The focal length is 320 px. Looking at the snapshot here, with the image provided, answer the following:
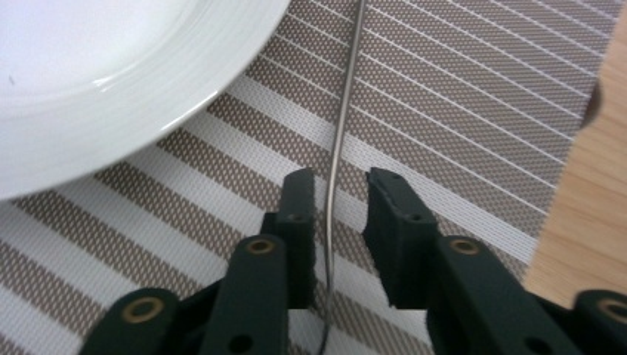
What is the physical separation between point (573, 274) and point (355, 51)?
0.423ft

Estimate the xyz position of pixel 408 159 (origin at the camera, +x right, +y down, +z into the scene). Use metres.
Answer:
(0.040, -0.008, 0.135)

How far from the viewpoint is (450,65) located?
5.86 inches

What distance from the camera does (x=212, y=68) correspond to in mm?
100

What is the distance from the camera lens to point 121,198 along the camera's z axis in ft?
0.40

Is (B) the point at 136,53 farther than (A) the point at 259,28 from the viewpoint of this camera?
Yes

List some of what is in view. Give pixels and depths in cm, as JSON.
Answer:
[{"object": "thin metal utensil handle", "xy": [340, 124], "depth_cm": 13.5}]

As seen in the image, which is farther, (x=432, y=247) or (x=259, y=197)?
(x=259, y=197)

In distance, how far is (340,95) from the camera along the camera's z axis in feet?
0.46

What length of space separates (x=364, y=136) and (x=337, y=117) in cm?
1.4

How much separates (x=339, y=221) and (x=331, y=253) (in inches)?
0.51

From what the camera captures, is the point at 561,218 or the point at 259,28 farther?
the point at 561,218

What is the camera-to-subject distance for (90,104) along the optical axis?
10.0 cm

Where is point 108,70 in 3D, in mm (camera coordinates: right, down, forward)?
(-81, -42, 127)

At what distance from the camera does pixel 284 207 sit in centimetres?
8.0

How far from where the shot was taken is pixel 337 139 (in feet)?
0.44

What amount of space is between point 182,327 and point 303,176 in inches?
1.96

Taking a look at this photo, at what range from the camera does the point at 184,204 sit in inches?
4.83
